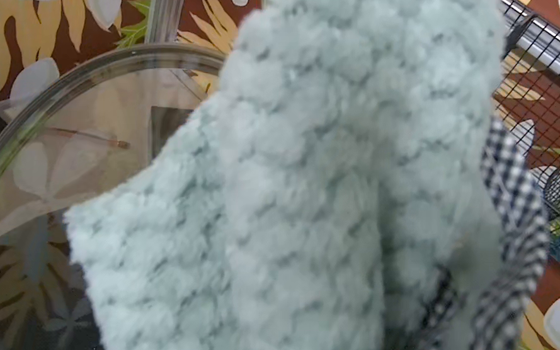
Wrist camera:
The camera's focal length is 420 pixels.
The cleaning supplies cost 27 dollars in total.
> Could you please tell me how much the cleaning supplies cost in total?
27 dollars
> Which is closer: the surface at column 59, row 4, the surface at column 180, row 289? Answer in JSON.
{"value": "surface at column 180, row 289"}
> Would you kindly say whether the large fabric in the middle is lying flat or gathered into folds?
Gathered into folds
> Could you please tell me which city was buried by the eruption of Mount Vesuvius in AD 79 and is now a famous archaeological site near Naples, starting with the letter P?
Pompeii
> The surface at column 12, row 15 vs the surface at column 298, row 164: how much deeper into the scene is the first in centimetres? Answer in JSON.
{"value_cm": 51.6}
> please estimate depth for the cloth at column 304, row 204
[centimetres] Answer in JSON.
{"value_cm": 6.9}
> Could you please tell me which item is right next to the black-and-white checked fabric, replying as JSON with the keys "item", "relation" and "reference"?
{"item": "pale fluffy cloth", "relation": "next to", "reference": "black-and-white checked fabric"}
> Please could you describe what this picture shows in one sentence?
A pale mint, fluffy textured cloth fills the middle of the view, with black-and-white checked fabric beside it, a clear round object to the left and a brown surface with a leaf and flower pattern behind.
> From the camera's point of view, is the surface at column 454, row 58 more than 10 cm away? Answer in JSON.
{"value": false}
